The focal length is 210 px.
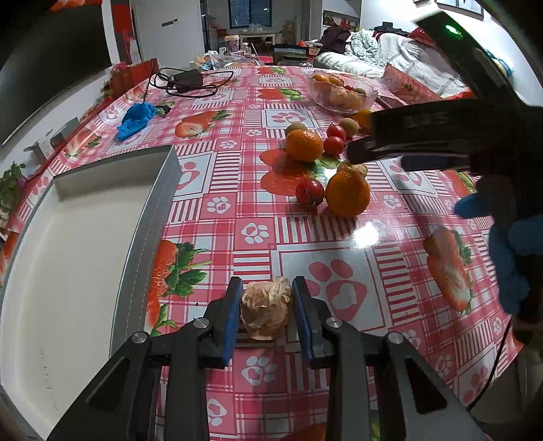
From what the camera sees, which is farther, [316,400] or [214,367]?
[316,400]

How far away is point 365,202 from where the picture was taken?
14.2 cm

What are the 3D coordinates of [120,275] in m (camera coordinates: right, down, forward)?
(-0.111, 0.033, 0.128)

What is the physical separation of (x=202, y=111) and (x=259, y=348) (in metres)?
0.34

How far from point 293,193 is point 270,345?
12.1 centimetres

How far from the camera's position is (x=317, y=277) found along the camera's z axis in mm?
131

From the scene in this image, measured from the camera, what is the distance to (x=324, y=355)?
63 millimetres

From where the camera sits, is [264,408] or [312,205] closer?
[264,408]

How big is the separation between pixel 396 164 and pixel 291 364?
0.24 m

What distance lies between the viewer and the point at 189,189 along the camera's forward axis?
181mm

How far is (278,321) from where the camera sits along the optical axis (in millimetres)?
102

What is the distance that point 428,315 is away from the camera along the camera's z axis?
0.11m

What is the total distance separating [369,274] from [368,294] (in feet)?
0.05

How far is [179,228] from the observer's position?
0.15 meters

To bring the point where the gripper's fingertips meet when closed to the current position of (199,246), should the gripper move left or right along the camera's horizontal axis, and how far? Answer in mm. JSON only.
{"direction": "left", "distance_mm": 48}

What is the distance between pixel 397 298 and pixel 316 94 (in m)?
0.31

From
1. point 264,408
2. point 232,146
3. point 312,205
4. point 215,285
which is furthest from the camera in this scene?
point 232,146

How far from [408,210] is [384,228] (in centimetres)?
4.2

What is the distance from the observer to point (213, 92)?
362 millimetres

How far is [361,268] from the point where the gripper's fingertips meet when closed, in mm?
67

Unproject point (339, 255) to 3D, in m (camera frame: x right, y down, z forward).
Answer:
(0.051, 0.017, 0.140)

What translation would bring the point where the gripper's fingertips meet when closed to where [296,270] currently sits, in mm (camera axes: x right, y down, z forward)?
(20, -9, 4)

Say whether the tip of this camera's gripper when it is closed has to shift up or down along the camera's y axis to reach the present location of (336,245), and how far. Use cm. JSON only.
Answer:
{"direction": "up", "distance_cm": 2.5}

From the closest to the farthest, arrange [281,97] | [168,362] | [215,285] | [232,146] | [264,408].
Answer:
1. [168,362]
2. [264,408]
3. [215,285]
4. [232,146]
5. [281,97]

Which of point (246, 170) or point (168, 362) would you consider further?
point (246, 170)

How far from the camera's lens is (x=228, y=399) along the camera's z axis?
0.285 ft

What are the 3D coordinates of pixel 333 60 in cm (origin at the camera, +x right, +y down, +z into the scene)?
(70.9, -179.6, 155.3)
